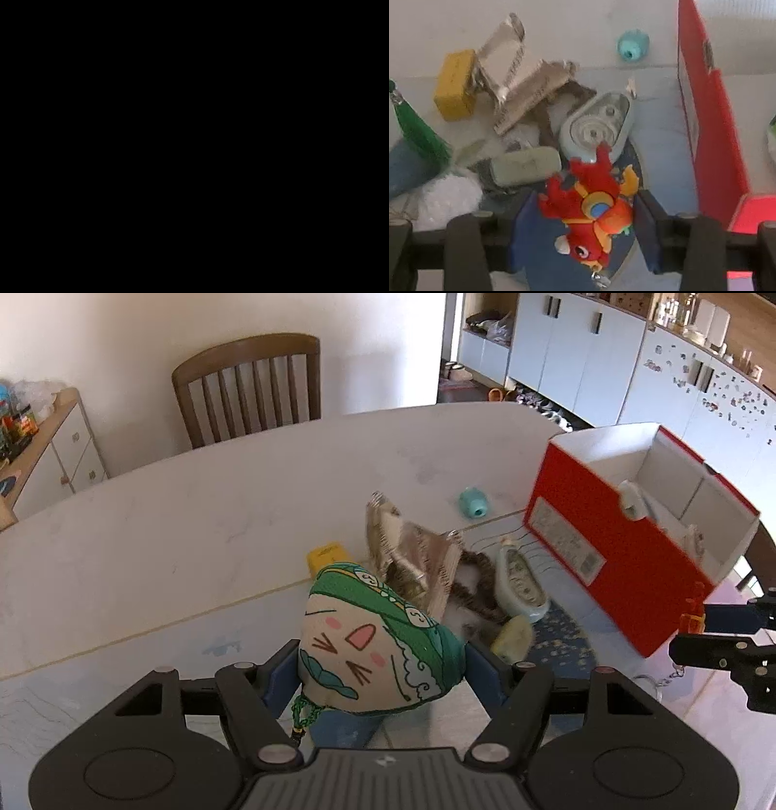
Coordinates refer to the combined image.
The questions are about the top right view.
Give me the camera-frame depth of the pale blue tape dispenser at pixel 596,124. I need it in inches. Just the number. 12.5
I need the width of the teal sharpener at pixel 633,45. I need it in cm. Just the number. 3.3
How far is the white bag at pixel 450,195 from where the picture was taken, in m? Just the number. 0.275
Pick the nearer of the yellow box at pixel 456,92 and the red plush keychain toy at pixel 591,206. red plush keychain toy
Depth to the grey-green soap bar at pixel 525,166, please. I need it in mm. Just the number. 278
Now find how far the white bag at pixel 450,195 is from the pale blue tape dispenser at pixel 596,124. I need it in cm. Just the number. 12.8
